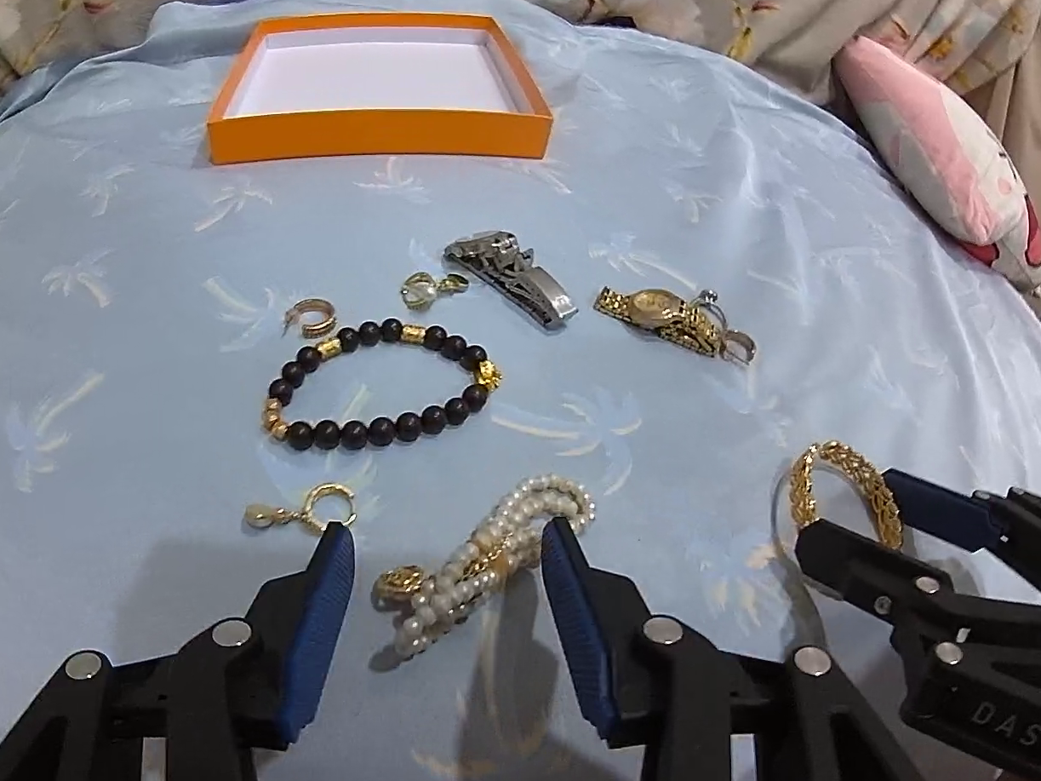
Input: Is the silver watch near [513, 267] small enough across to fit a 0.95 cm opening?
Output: no
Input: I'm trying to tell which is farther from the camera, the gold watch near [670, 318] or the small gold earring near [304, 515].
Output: the gold watch
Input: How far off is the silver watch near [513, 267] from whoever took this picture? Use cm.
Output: roughly 20 cm
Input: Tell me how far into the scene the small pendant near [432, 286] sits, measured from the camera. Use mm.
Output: roughly 201 mm
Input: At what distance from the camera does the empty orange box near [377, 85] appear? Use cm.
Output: roughly 36 cm
